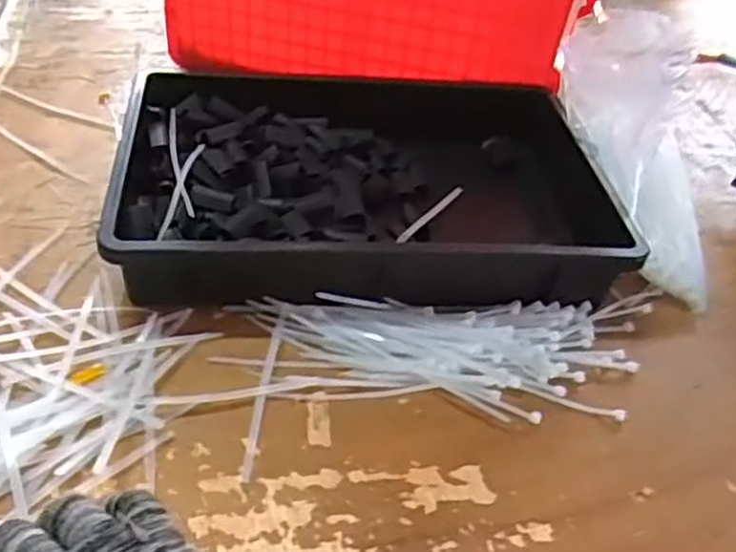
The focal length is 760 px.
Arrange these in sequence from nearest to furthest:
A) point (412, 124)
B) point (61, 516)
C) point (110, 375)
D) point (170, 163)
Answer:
point (61, 516) → point (110, 375) → point (170, 163) → point (412, 124)

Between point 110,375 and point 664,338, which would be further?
point 664,338

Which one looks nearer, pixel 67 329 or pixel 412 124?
pixel 67 329

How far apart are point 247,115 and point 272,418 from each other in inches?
11.48

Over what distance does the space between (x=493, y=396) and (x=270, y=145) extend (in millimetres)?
271

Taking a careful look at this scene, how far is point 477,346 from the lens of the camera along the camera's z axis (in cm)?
51.2

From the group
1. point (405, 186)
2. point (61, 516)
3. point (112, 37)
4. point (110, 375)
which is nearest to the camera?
point (61, 516)

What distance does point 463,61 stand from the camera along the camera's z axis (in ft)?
2.285

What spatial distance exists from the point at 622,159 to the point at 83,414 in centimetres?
41.5

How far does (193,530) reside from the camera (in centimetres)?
40.2

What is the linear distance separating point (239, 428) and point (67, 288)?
0.168 meters

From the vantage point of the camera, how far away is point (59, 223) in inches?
22.45

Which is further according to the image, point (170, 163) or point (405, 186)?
point (405, 186)

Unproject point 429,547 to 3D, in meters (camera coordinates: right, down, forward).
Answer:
(0.033, 0.147, 0.414)

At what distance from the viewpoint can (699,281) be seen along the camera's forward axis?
0.578m

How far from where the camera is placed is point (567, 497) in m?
0.447

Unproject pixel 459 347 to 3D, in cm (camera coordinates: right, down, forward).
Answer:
(6.1, 4.7, 50.9)

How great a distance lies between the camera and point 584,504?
44.5 centimetres

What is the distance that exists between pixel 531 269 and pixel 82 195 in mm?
357

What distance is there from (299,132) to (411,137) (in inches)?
4.58

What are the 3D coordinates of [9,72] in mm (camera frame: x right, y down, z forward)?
(-348, -198, 721)

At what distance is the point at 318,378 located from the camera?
48.6cm

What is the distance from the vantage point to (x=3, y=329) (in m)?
0.483
